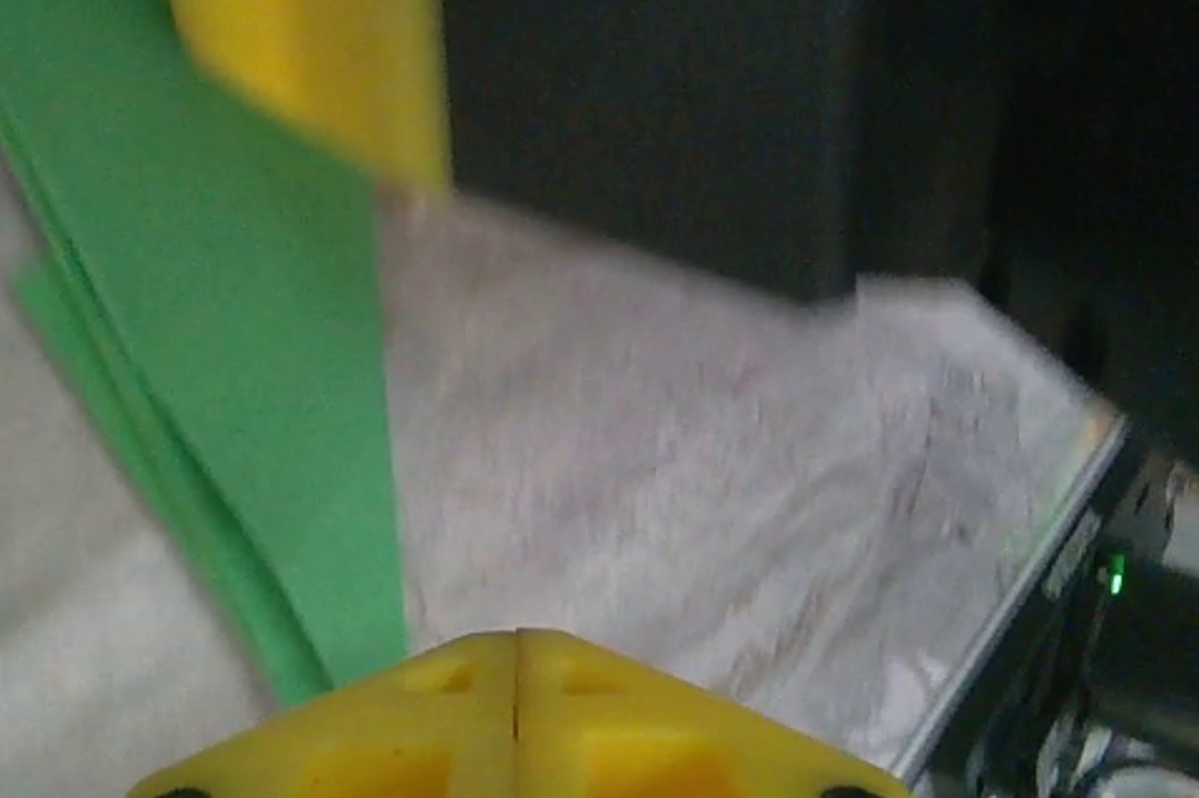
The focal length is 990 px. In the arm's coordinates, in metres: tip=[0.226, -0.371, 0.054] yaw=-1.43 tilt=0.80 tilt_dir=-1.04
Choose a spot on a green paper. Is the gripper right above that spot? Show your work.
Green paper: pixel (209, 311)
Where the gripper would land: (291, 563)
Error right in the image: about -0.011 m
Error up in the image: about 0.033 m
Image right, in the arm's axes = (cos(yaw), sin(yaw)) = (cos(-1.43), sin(-1.43)) = (0.140, -0.990)
Image up, in the arm's axes = (-sin(yaw), cos(yaw)) = (0.990, 0.140)
Move = error right * image right + error up * image up = -0.011 * (0.140, -0.990) + 0.033 * (0.990, 0.140) = (0.031, 0.016) m
New position = tip + move = (0.226, -0.371) + (0.031, 0.016) = (0.257, -0.355) m
Distance to move = sqrt(0.031^2 + 0.016^2) = 0.035 m
Lined up (within 0.02 m)? 0.035 >= 0.02, so no
